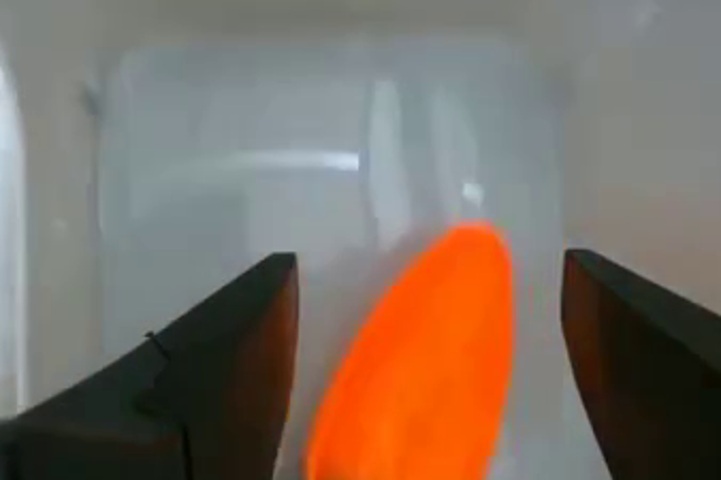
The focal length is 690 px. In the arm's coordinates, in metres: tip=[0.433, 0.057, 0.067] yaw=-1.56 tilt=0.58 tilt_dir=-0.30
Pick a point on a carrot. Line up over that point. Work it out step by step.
Carrot: at (412, 404)
Going straight down, the gripper lands at: (343, 282)
Gap right in the picture ≈ 0.011 m
Gap up in the picture ≈ -0.027 m
Picture right, in the arm's axes = (cos(yaw), sin(yaw)) = (cos(-1.56), sin(-1.56)) = (0.011, -1.000)
Picture up, in the arm's axes = (-sin(yaw), cos(yaw)) = (1.000, 0.011)
Move = gap right × picture right + gap up × picture up = 0.011 × (0.011, -1.000) + (-0.027) × (1.000, 0.011) = (-0.027, -0.011) m
Goal = tip + move = (0.433, 0.057) + (-0.027, -0.011) = (0.406, 0.046) m
Length of the move = √((-0.027)² + (-0.011)²) = 0.029 m
Lined up before moving (within 0.02 m)? 0.029 ≥ 0.02, so no
